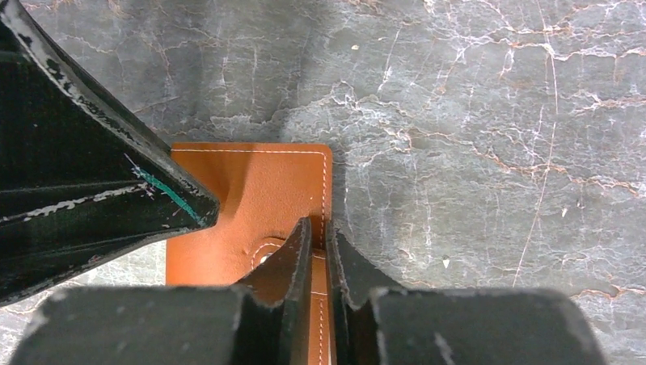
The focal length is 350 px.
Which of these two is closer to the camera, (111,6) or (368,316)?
(368,316)

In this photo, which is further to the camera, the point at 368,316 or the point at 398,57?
the point at 398,57

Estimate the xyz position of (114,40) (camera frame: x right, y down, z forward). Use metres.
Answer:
(-0.105, -0.071, 0.174)

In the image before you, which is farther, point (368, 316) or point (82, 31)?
point (82, 31)

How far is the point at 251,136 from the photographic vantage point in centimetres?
16.9

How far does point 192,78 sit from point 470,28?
13.3 centimetres

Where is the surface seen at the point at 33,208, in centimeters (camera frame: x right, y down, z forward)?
(-7.7, 0.7, 9.2)

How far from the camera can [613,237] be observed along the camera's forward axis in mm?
156

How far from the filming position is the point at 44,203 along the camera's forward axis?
9.3 cm

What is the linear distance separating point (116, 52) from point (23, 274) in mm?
123

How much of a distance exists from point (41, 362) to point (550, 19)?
197 millimetres

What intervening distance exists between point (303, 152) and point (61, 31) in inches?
5.64

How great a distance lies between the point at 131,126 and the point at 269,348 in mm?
80

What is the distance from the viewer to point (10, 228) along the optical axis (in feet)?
0.299

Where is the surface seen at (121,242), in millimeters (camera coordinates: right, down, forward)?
(-67, 20, 115)

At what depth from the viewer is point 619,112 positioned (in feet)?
0.502

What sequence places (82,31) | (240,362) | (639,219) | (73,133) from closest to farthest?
1. (240,362)
2. (73,133)
3. (639,219)
4. (82,31)

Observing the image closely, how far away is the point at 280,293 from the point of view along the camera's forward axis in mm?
73

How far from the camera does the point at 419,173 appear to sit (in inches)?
6.40

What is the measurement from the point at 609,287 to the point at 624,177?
0.050m

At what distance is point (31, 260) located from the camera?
0.097 metres

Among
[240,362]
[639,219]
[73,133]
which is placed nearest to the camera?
[240,362]

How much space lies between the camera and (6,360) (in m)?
0.188
